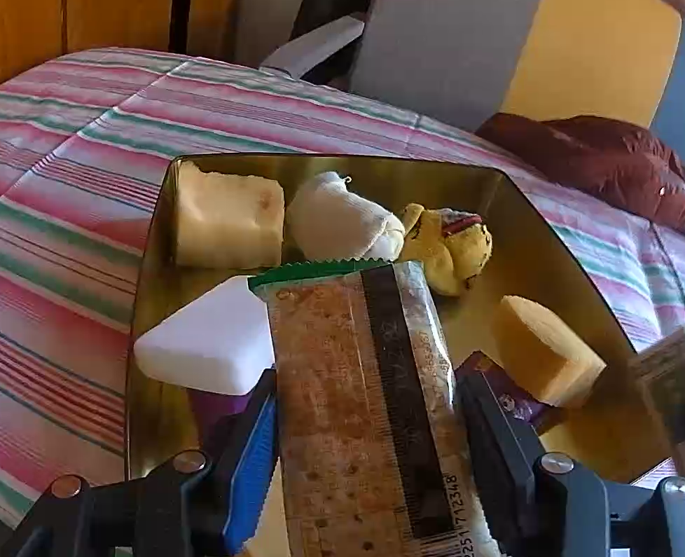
**Which one's nearer, point (x=373, y=56) or point (x=200, y=259)? Answer in a sentence.**
Point (x=200, y=259) is in front.

**Point (x=493, y=204) and point (x=60, y=270): which of them is farther from the lens? Tell me briefly.**
Looks like point (x=493, y=204).

**From the camera, how far is point (x=520, y=181)? (in m) Roughly is fine. Answer in a sentence.**
The camera is 0.45 m from point (x=520, y=181).

**the depth at point (x=250, y=186)? (in m) Roughly is fine. Tell me briefly.**
Estimated at 0.28 m.

